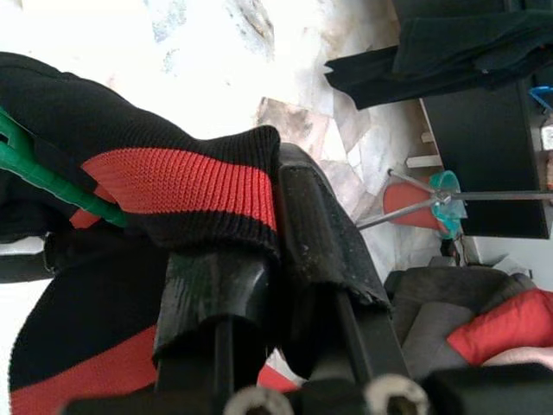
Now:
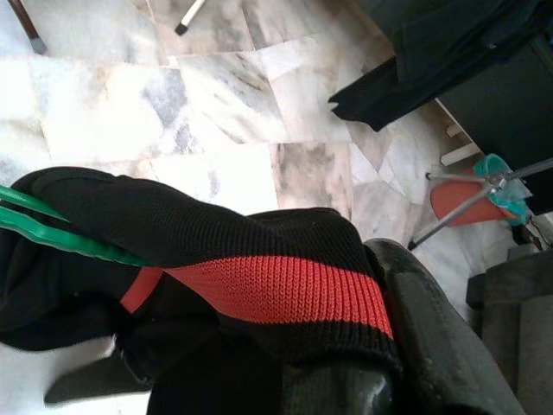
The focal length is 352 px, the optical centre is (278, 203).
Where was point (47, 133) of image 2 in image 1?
hidden
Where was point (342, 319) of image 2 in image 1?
on the gripper
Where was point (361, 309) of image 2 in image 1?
on the gripper
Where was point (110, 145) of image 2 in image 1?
hidden
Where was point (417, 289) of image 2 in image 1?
on the gripper
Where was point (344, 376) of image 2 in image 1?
on the gripper
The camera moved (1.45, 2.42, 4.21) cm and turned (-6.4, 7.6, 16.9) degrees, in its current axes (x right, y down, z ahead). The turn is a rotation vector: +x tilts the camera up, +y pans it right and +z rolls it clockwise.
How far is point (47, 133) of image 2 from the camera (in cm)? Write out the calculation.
In image 1: hidden, so can't triangulate
Estimated depth ≈ 72.2 cm
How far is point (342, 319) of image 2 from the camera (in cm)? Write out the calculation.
In image 1: it moves with the camera, so can't triangulate
Estimated depth ≈ 5.7 cm
